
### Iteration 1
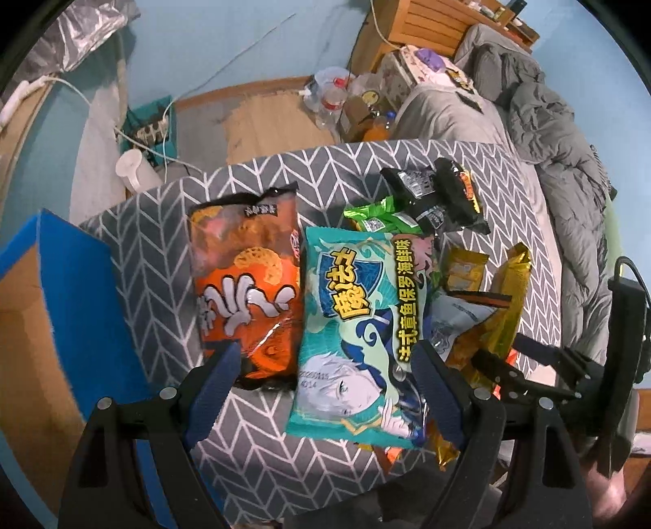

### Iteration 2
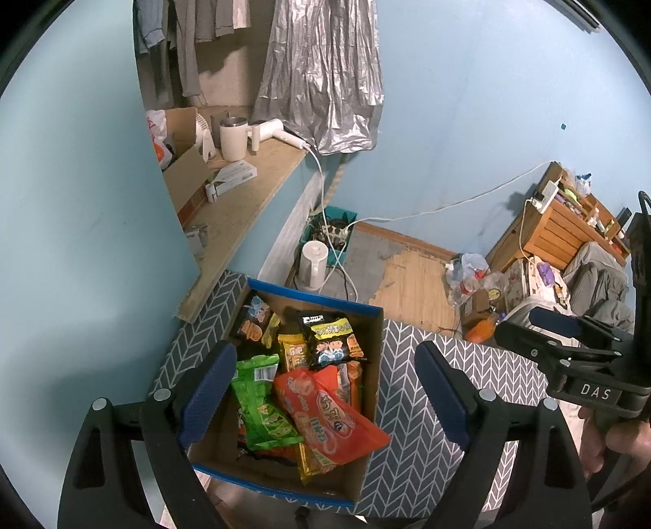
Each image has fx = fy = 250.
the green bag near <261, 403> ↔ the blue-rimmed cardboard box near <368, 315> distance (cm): 22
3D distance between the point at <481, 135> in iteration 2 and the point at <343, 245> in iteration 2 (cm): 97
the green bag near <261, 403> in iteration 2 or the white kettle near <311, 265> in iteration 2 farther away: white kettle
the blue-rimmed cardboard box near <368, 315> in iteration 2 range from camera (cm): 40
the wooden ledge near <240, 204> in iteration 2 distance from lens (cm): 59
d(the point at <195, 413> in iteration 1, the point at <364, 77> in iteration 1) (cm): 121
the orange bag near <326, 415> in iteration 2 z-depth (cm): 27
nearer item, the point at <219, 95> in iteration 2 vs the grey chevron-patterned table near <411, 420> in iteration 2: grey chevron-patterned table near <411, 420> in iteration 2
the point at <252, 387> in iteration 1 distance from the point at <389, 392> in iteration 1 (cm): 10
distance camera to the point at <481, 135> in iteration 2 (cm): 89
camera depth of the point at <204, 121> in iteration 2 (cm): 60
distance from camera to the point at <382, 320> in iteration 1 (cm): 16
